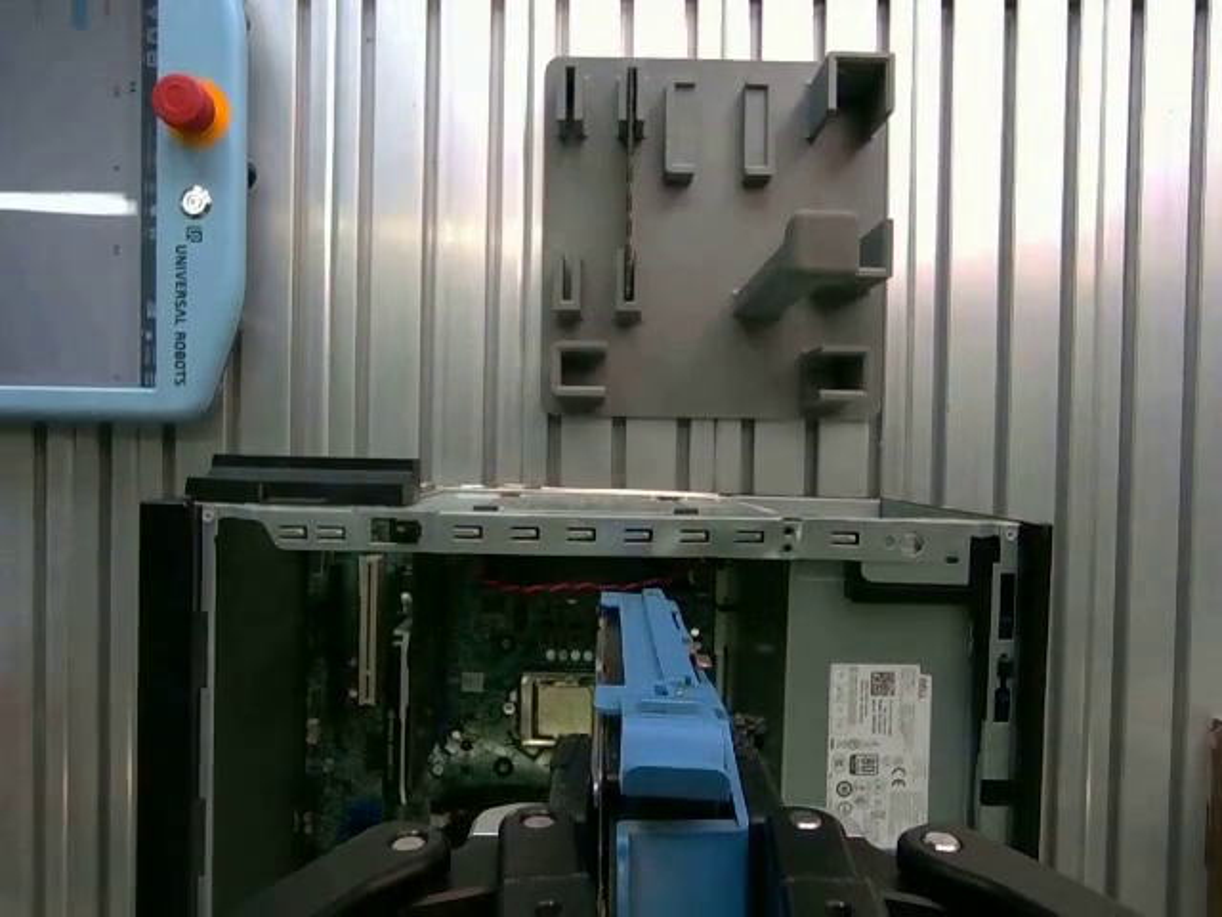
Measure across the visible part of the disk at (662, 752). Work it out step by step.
Real size ≈ 2.7 cm
Opposite edges: (592, 752), (736, 752)
Size in the image = 736 − 592 = 144 px
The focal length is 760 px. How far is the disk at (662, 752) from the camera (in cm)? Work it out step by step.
Distance = focal length × real size ÷ size in the image = 760 × 2.7 ÷ 144 = 14.2 cm
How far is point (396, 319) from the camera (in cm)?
46.0
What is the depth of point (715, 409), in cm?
46.0
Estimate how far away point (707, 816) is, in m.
0.13
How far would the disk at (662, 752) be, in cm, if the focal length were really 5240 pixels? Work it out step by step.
Distance = focal length × real size ÷ size in the image = 5240 × 2.7 ÷ 144 = 98.3 cm
